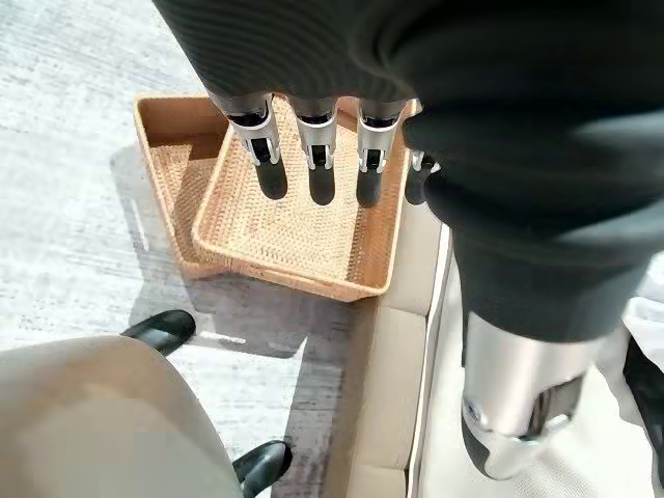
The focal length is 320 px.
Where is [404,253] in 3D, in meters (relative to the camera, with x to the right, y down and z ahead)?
(0.098, -0.021, 0.489)

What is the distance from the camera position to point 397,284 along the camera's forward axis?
1.576 ft

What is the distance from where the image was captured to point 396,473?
0.420 m

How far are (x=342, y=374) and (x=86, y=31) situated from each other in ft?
2.637

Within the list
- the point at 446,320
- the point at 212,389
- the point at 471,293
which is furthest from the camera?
the point at 212,389

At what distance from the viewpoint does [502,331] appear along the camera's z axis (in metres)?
0.063

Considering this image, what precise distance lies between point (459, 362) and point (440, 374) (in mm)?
31

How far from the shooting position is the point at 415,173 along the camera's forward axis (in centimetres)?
15.2

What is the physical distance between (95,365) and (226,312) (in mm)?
461

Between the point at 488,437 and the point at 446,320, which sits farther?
the point at 446,320

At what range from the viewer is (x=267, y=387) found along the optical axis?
0.597 meters

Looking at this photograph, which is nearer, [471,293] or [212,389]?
[471,293]

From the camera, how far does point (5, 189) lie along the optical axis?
499 mm

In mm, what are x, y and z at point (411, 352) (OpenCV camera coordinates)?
(101, 120, 453)

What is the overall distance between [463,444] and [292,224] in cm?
38.7

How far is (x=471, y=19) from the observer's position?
45 millimetres

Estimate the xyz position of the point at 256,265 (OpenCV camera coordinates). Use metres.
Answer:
(-0.112, -0.003, 0.434)

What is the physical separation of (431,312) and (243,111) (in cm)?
40.4

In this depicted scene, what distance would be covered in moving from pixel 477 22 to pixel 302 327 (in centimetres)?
61.9

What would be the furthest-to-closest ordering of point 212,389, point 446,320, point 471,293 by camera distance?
point 212,389
point 446,320
point 471,293

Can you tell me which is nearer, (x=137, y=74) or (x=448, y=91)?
(x=448, y=91)

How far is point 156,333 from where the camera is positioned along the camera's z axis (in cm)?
51.1

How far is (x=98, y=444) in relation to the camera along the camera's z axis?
0.503 ft
